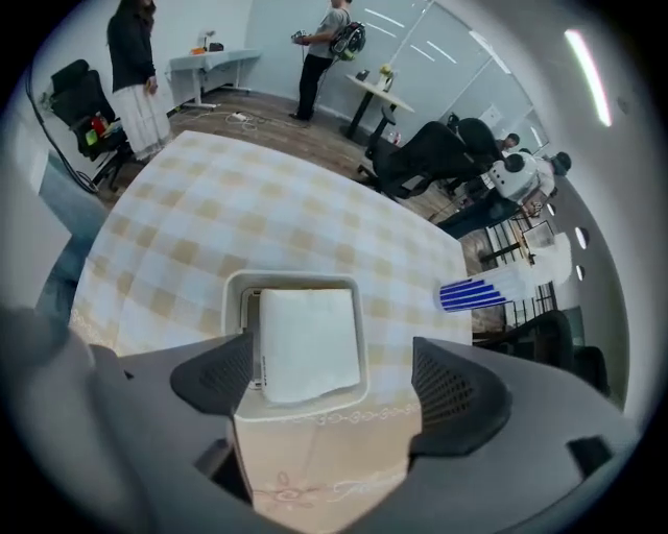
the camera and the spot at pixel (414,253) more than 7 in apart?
Yes

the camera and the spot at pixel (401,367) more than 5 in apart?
Yes

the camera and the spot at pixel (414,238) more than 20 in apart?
No

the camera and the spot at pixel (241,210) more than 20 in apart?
No

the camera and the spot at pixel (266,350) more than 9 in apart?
No

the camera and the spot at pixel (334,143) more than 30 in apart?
Yes

